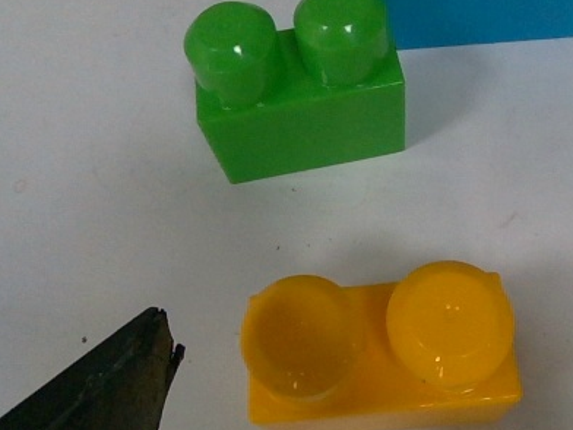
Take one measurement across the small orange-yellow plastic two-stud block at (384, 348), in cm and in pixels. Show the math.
Physical span ≈ 5.5 cm
Edge pixels: (246, 362), (513, 336)
Apparent span = √((513 − 246)² + (362 − 336)²) = 268 px
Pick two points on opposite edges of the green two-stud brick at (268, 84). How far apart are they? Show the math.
Physical span ≈ 6.0 cm
Edge pixels: (196, 99), (397, 60)
Apparent span = √((397 − 196)² + (99 − 60)²) = 205 px
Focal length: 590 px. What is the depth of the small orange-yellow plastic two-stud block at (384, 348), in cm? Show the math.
Depth = focal length × physical span / apparent span = 590 × 5.5 / 268 = 12.1 cm
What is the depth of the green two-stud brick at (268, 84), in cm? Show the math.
Depth = focal length × physical span / apparent span = 590 × 6.0 / 205 = 17.3 cm
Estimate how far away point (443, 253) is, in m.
0.187
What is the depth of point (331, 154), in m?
0.197
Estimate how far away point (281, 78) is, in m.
0.170
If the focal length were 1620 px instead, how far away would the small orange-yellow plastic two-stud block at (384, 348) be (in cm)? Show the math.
Depth = focal length × physical span / apparent span = 1620 × 5.5 / 268 = 33.2 cm
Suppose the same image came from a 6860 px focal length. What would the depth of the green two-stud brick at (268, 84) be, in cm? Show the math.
Depth = focal length × physical span / apparent span = 6860 × 6.0 / 205 = 200.8 cm
